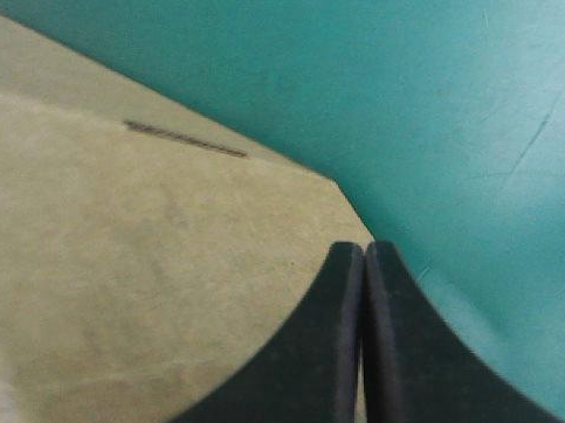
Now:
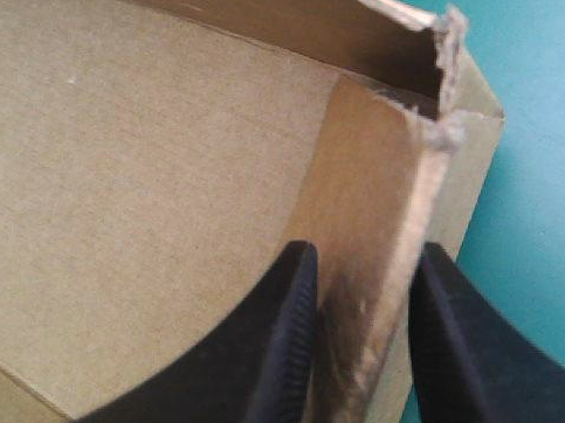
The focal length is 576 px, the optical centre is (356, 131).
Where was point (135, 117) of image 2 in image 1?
out of view
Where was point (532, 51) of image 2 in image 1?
out of view
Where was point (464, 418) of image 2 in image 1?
on the gripper
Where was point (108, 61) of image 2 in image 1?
out of view
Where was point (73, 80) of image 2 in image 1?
out of view
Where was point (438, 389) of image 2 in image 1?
on the gripper
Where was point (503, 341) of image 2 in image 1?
on the gripper
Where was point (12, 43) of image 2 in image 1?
out of view
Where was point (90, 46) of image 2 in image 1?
out of view
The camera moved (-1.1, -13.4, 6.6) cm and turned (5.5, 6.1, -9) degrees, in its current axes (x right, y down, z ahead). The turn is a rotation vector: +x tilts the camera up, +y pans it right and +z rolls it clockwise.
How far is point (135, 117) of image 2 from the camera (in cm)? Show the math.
Match in image 1: out of view, so can't triangulate
Depth: about 24.5 cm
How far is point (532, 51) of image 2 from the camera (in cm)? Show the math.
Match in image 1: out of view, so can't triangulate
Depth: about 22.5 cm
